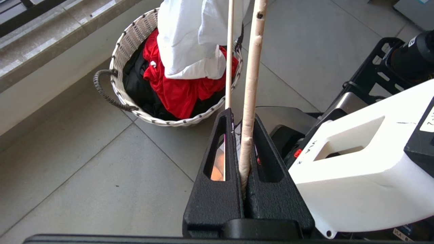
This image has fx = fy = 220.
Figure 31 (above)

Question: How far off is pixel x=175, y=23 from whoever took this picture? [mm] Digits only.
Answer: 468

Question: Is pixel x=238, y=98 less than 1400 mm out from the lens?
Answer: yep

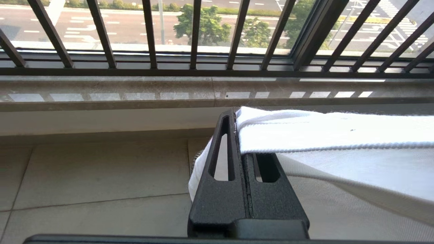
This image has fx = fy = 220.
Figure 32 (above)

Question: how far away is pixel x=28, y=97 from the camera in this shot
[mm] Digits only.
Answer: 718

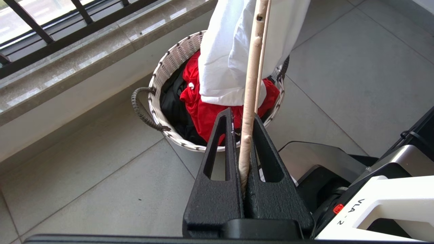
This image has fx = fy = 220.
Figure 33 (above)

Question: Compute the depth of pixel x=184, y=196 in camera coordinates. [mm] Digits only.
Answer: 855

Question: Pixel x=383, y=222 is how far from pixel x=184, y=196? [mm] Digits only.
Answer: 657

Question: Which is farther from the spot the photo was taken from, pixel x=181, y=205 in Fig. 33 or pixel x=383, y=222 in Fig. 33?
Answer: pixel x=181, y=205 in Fig. 33

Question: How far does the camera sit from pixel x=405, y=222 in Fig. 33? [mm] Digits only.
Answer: 328

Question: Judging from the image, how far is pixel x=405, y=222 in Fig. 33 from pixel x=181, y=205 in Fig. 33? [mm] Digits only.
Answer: 686

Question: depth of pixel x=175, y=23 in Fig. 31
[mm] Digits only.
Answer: 470

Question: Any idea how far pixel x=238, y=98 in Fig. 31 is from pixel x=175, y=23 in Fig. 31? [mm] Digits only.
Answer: 539

